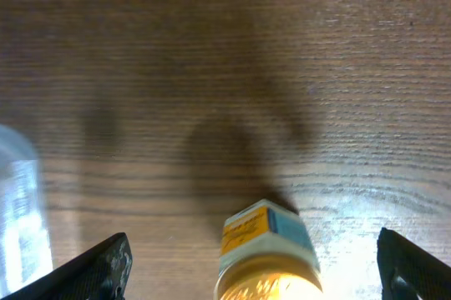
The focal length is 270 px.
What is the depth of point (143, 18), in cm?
11.7
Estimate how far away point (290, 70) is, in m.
0.121
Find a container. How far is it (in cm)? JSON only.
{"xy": [268, 261], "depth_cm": 9.3}
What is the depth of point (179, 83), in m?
0.123
